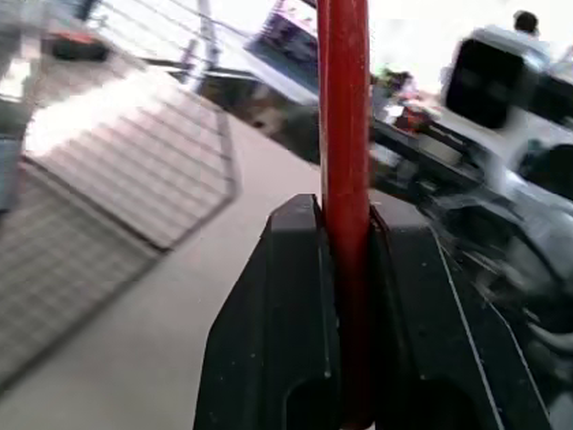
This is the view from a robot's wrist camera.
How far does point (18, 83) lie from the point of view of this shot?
21.3 centimetres.

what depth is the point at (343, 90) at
7.4 centimetres.

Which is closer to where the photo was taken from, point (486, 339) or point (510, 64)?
Point (486, 339).

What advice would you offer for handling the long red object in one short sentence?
Hold it firmly and move it slowly so that its ends do not strike anything nearby.

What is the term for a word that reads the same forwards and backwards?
A palindrome

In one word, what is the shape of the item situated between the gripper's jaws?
Cylindrical

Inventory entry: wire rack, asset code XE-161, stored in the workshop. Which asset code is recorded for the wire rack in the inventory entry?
The recorded asset code is XE-161.

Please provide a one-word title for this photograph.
Grip

